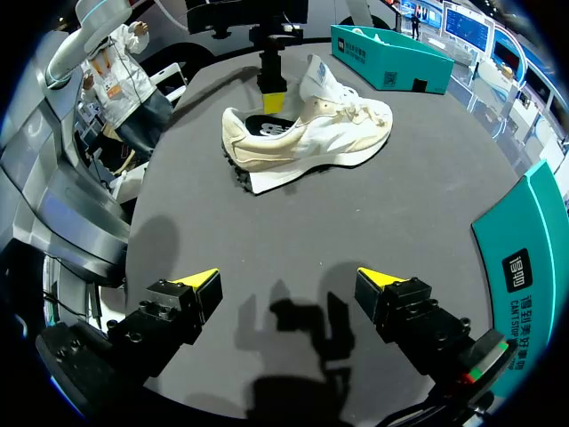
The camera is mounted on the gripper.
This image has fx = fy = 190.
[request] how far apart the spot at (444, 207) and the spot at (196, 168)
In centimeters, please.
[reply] approximately 44.1 cm
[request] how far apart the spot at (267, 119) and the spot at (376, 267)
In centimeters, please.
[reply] approximately 24.4 cm
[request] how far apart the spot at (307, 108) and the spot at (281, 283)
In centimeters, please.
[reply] approximately 21.0 cm
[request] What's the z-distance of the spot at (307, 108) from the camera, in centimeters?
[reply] approximately 20.3 cm
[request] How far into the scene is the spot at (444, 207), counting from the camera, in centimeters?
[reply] approximately 22.3 cm
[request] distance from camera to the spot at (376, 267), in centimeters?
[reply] approximately 20.4 cm
